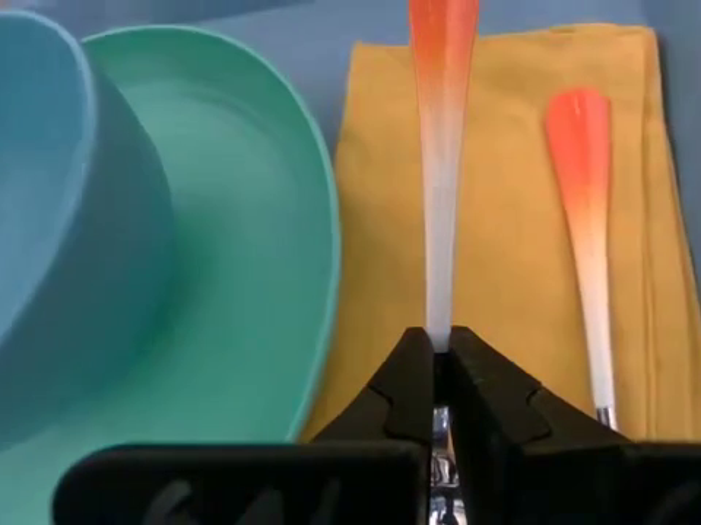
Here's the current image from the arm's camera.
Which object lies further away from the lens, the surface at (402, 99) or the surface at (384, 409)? The surface at (402, 99), I'd say.
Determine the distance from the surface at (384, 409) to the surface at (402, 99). Estimated: 14.0 cm.
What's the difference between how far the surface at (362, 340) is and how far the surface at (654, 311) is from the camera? 2.9 cm behind.
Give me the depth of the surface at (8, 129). It's 18.6 cm away.
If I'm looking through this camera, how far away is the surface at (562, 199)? It's 14.4 cm away.
